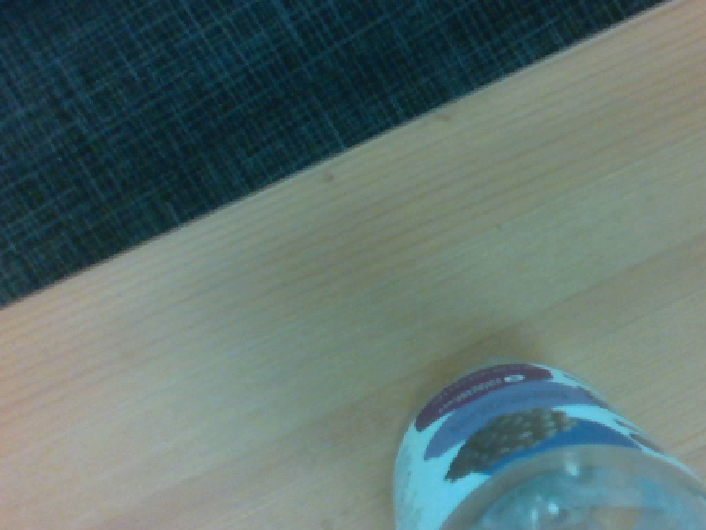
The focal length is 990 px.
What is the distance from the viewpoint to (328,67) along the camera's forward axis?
0.77 meters

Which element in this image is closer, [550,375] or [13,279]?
[550,375]

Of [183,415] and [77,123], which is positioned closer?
[183,415]

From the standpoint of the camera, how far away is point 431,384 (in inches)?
10.55

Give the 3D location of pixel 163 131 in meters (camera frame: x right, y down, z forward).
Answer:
(-0.146, -0.104, 0.775)

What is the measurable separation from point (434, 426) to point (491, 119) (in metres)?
0.08

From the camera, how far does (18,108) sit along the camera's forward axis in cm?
78.1

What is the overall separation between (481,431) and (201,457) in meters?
0.09

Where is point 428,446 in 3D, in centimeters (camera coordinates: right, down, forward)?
(1.7, 4.2, 23.0)

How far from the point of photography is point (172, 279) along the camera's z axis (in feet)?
0.86

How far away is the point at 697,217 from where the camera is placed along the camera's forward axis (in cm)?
26.2

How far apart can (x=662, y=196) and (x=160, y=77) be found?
1.892 feet

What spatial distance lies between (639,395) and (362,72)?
53.5 cm

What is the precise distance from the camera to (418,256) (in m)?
0.26

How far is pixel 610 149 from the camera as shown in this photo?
0.846ft

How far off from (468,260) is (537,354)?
32mm

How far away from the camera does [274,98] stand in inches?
30.34

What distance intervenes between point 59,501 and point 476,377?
4.53 inches

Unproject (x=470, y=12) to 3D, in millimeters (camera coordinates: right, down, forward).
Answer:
(91, -197, 760)

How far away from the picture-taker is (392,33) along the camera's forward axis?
30.03 inches
